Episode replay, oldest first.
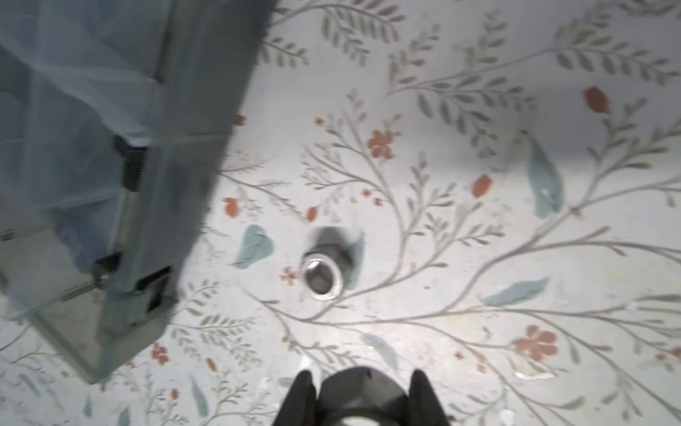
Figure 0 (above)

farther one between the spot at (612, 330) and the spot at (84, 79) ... spot at (84, 79)
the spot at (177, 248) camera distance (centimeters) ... 21
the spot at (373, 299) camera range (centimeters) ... 18
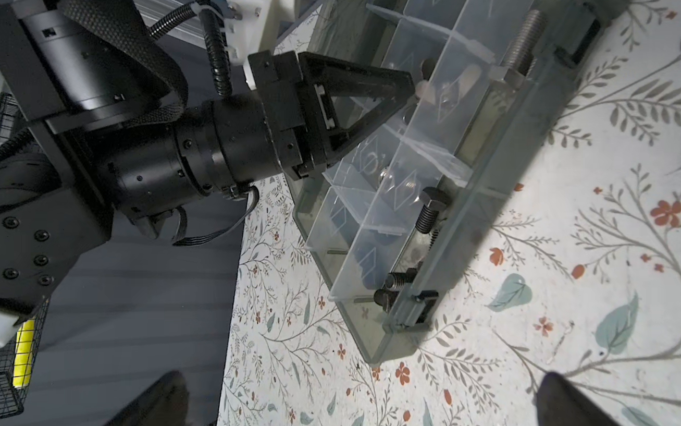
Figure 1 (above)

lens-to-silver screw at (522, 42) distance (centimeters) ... 22
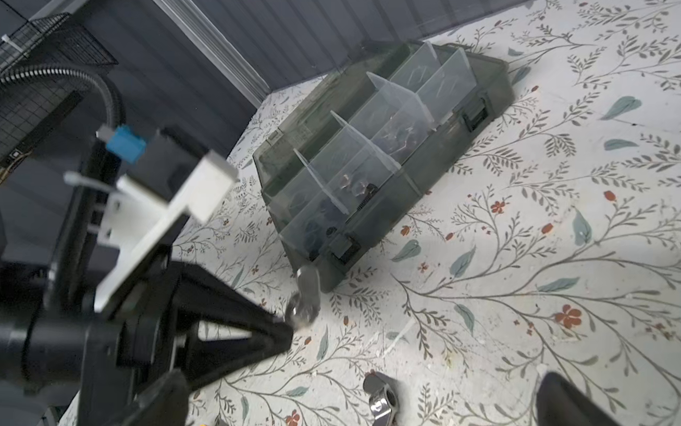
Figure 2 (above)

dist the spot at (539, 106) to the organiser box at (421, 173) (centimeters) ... 14
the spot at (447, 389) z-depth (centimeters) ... 27
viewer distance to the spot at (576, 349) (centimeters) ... 23
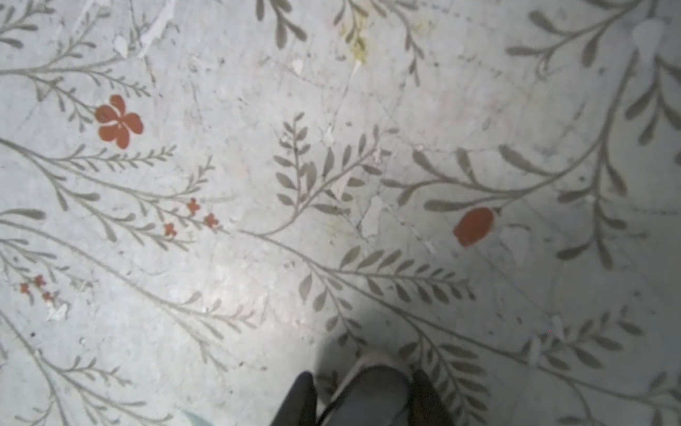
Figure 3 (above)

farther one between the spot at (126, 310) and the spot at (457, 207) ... spot at (126, 310)
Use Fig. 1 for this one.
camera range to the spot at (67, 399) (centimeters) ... 63
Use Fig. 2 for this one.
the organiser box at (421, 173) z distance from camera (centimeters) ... 36
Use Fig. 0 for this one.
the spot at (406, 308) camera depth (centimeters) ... 17
